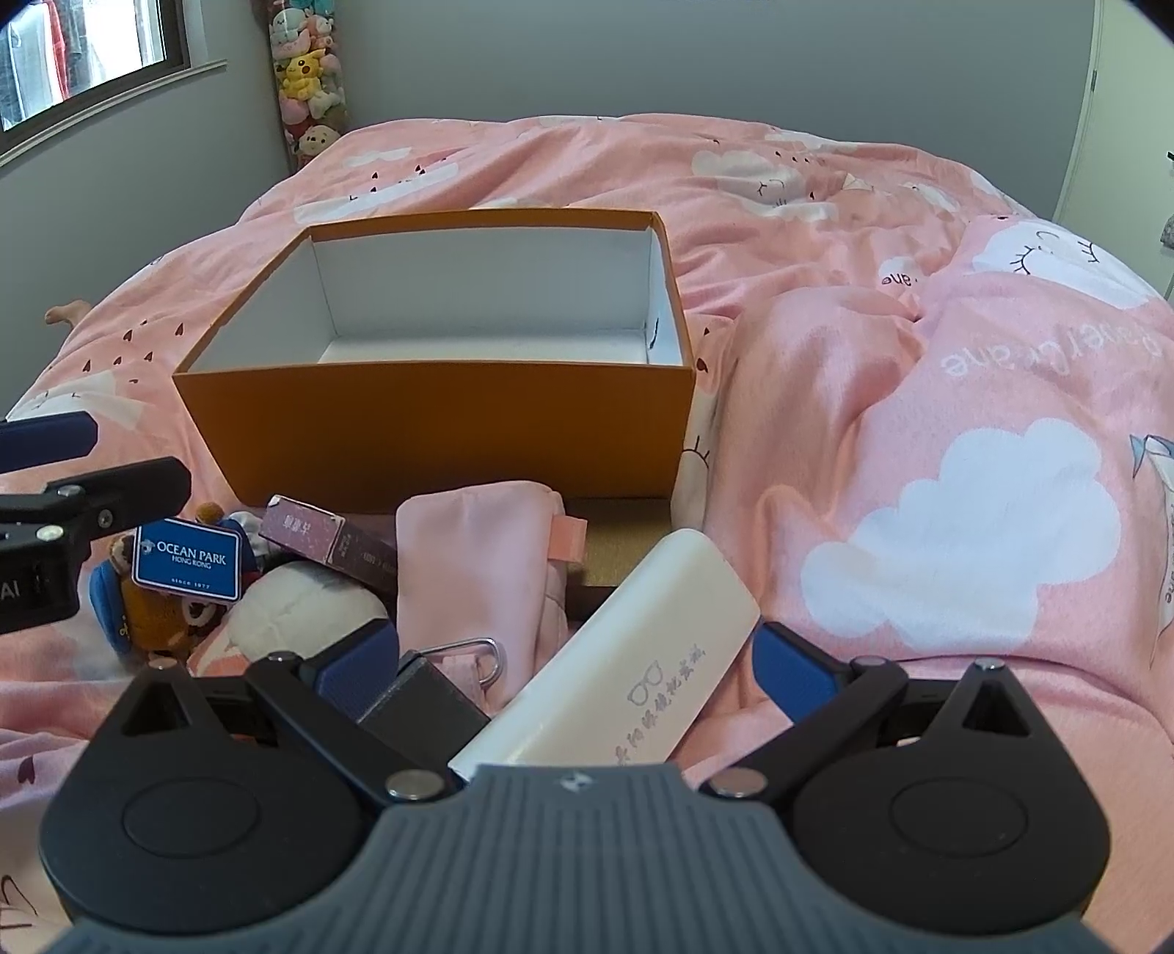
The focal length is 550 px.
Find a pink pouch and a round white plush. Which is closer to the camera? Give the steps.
Pink pouch: pixel (486, 555), depth: about 26.8 cm
Round white plush: pixel (303, 607), depth: about 23.1 cm
Depths: 23.1 < 26.8
Closer to the camera: round white plush
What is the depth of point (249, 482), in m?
0.31
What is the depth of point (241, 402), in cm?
25.9
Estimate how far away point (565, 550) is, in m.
0.26
